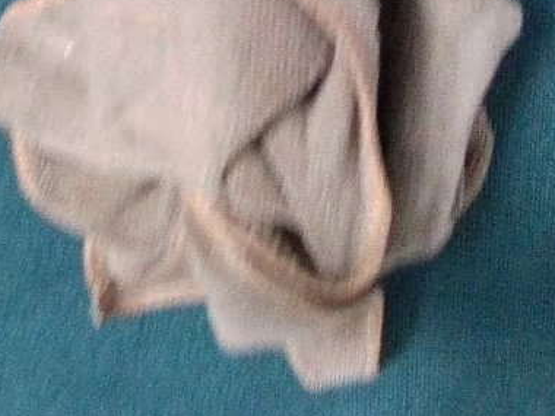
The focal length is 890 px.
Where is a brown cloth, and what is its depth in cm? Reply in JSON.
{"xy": [186, 95], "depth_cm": 17.1}
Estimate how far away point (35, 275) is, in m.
0.276
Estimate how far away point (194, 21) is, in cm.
16.6
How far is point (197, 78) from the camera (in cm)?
16.7
